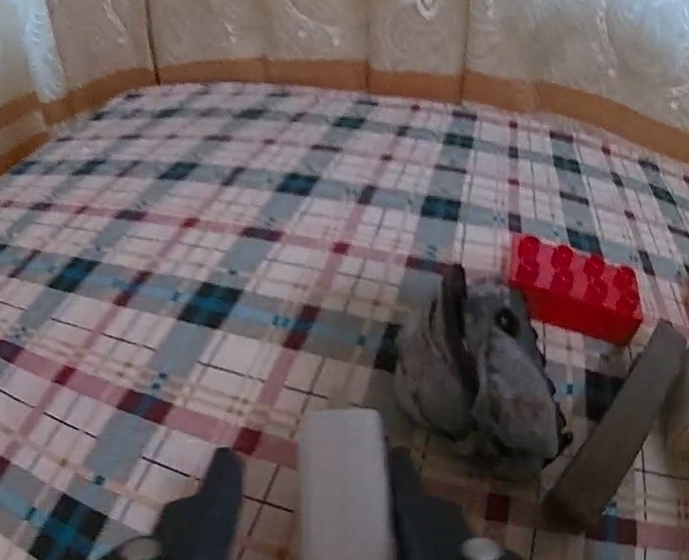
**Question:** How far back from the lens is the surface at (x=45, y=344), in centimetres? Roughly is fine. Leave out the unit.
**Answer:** 17

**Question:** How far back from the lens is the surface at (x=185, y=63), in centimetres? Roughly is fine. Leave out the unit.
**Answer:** 43

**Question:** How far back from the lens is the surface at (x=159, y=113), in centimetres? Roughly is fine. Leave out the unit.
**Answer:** 39

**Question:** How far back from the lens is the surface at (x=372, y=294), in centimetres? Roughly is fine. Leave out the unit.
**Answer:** 20

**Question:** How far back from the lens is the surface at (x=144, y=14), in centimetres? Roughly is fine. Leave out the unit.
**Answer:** 40

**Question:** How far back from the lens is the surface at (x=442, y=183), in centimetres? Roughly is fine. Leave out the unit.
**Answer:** 28

